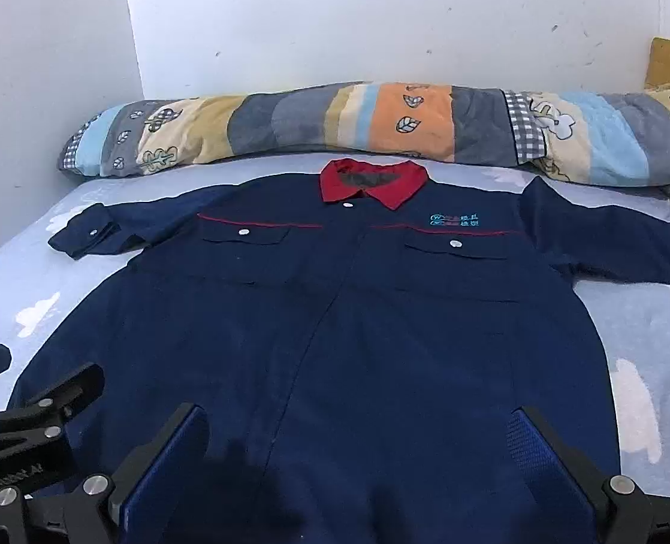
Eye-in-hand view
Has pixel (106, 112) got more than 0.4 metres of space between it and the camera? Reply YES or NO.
YES
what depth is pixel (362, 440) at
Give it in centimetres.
22.4 centimetres
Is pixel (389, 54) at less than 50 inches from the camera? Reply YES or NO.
YES
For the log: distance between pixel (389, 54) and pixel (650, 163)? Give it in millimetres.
838 millimetres
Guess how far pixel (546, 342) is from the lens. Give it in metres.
0.262 metres
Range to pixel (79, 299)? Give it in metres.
0.410 metres
